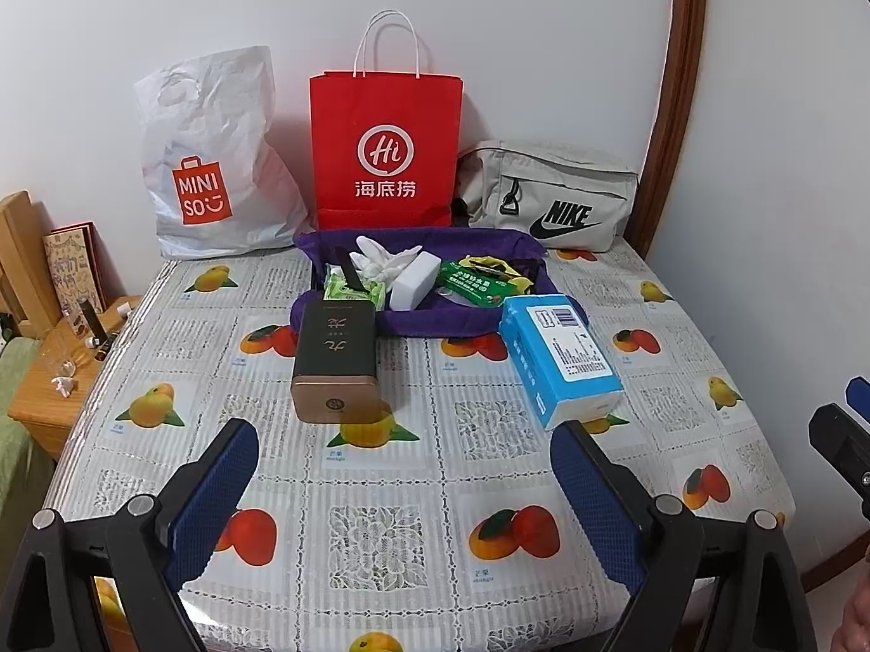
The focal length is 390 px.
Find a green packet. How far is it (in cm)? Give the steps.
Position in the image: (335, 289)
Edge pixels: (324, 284), (385, 297)
Size in the image = √((385 - 324)² + (297 - 284)²) = 62 px
Physical size ≈ 7.8 cm
Depth = focal length · physical size / size in the image = 390 · 7.8 / 62 = 49.1 cm
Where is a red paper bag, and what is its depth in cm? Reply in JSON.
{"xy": [384, 132], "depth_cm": 54.2}
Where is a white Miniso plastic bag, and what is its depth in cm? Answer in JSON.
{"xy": [222, 189], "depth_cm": 48.7}
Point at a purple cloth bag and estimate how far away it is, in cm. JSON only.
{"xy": [437, 318], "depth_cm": 46.1}
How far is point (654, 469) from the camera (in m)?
0.337
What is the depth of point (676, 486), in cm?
31.8
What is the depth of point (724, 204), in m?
0.549
